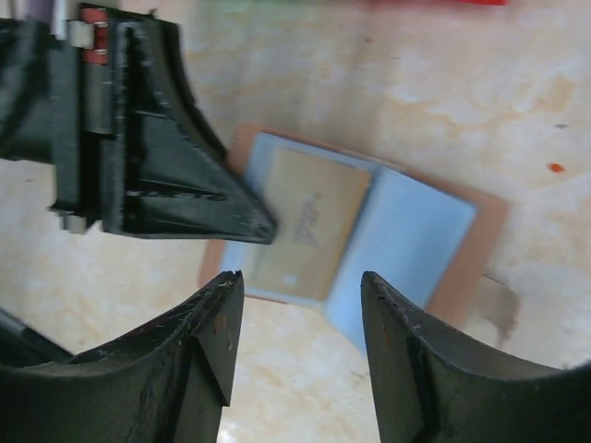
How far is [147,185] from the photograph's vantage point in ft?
0.656

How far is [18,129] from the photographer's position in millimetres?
176

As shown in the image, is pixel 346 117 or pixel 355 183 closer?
pixel 355 183

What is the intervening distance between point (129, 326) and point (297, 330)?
0.152m

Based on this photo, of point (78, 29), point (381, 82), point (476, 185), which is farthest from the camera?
point (381, 82)

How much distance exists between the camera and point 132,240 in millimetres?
332

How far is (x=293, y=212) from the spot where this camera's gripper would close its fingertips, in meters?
0.078

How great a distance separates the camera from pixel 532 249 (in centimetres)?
20.7

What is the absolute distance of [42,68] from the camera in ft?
0.549

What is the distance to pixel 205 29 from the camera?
1.006 feet

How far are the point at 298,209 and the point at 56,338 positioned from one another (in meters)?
0.287

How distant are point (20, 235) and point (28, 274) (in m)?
0.039

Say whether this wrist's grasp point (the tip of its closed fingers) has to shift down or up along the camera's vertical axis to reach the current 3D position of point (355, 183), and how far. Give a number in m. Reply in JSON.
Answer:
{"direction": "up", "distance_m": 0.043}

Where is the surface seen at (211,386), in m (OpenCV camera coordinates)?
(-0.021, 0.040, 0.098)

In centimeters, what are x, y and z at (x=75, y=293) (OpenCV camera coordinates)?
(-19.6, 6.4, 36.0)

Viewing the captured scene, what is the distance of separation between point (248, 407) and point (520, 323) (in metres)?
0.185

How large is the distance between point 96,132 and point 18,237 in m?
0.293

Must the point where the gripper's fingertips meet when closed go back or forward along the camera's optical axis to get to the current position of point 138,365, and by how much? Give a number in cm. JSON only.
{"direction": "back", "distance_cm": 8.3}

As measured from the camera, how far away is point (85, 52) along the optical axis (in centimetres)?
16.3

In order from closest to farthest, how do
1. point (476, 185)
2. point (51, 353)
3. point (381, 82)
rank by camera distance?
1. point (476, 185)
2. point (381, 82)
3. point (51, 353)

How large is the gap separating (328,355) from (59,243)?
272mm

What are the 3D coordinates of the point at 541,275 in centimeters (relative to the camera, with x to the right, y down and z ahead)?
(13.0, 2.8, 20.4)

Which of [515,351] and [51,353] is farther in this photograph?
[51,353]

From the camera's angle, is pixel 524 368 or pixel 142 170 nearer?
pixel 524 368

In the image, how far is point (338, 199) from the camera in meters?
0.224

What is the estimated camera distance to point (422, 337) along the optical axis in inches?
3.29

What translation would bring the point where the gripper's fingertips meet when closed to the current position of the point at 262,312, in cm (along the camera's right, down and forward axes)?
(-2.4, 4.1, 12.7)
